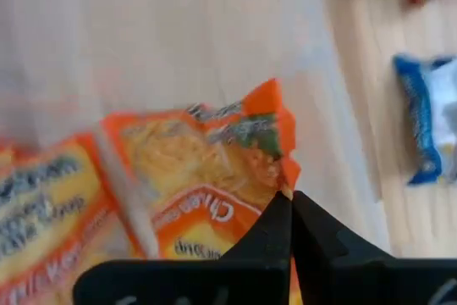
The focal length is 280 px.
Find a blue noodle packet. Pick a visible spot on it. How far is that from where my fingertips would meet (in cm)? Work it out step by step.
Where the fingertips would meet: at (292, 201), depth ≈ 10.9 cm
Blue noodle packet: at (451, 84), depth ≈ 26.7 cm
Ahead = object depth - fingertip depth = 26.7 - 10.9 = 15.8 cm
Right of the fingertips ≈ 17.1 cm
Down from the fingertips ≈ -8.8 cm
Straight-line distance = sqrt(ahead^2 + right^2 + down^2) = sqrt(15.8^2 + 17.1^2 + (-8.8)^2) = 24.9 cm
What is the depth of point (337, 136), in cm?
26.0
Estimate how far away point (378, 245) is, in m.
0.274
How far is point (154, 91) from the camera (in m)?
0.210
